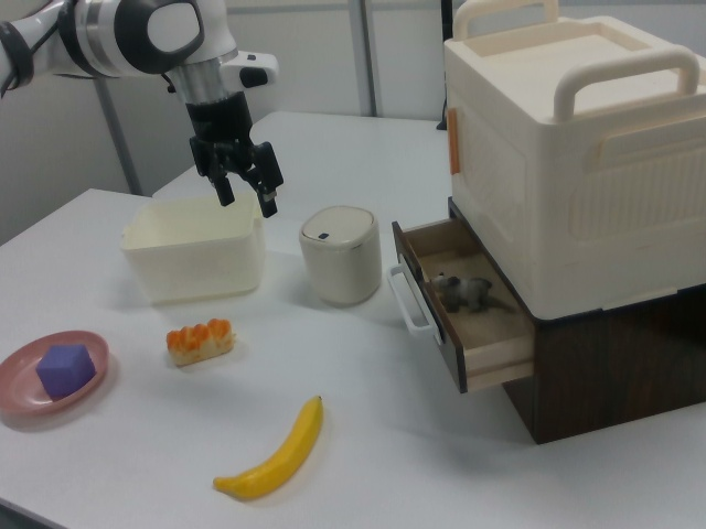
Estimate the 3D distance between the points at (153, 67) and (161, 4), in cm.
6.4
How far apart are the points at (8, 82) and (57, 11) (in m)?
0.100
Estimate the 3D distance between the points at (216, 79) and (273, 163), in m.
0.123
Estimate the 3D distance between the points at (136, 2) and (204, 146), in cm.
25.5
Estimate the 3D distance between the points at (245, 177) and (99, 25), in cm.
25.3
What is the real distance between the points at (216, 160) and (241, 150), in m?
0.050
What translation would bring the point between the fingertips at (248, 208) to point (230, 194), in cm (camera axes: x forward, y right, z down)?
2.5, -3.1, -2.3
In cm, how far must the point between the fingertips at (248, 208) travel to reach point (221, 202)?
4.7
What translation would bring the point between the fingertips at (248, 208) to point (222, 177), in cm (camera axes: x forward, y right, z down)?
0.9, -3.9, -4.4
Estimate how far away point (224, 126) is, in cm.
83.4
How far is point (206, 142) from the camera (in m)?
0.849
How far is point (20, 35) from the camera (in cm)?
70.4
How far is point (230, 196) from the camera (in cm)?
95.9
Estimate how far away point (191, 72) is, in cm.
79.1
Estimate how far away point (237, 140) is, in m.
0.850
